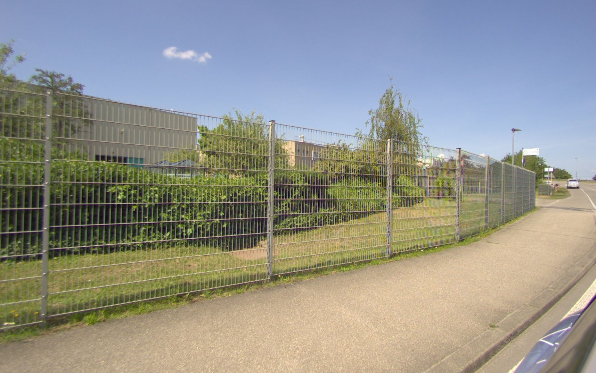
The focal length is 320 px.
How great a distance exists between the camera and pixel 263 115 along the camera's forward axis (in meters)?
13.8

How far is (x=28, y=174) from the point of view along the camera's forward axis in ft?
14.2

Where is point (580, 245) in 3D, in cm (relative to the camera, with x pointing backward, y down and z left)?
(-734, 129, -644)

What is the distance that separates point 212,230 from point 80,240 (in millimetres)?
2093

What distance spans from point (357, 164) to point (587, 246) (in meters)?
6.61

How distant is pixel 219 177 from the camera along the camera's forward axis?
7.21m

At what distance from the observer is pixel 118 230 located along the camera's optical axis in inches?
210

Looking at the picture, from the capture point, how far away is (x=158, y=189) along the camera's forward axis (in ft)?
18.6

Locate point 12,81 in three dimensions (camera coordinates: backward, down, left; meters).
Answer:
(-8.41, -2.69, 7.68)

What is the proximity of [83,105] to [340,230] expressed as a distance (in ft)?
137

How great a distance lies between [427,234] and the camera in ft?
25.5

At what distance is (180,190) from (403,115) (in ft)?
70.7

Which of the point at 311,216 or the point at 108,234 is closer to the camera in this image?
the point at 108,234

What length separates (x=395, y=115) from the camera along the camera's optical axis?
24.3 m

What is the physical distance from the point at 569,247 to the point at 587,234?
9.64 feet

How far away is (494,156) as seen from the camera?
31.0 feet

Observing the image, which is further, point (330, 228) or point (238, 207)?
point (330, 228)

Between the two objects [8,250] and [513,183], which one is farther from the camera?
[513,183]

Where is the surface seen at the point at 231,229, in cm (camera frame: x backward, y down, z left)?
(-641, 84, 135)

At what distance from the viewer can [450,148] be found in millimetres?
6932

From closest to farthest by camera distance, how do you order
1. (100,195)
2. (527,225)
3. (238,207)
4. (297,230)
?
(100,195)
(238,207)
(297,230)
(527,225)

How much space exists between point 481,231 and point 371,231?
10.3 feet

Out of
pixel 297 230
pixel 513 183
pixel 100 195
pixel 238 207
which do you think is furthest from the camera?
pixel 513 183
